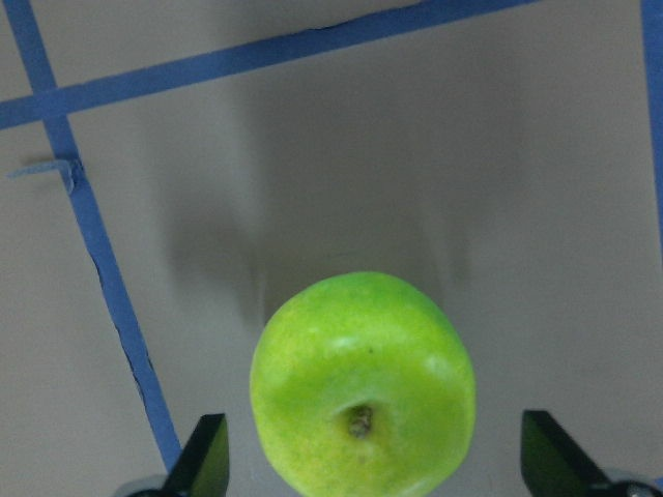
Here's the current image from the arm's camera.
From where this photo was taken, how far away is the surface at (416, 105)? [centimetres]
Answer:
Approximately 18.7 centimetres.
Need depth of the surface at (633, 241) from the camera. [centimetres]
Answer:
Approximately 20.5 centimetres.
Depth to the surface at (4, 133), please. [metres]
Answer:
Approximately 0.180 metres.
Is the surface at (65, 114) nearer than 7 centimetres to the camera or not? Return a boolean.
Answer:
False
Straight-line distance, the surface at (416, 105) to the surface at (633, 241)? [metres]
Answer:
Approximately 0.111 metres.
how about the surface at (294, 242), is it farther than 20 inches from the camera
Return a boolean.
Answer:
False
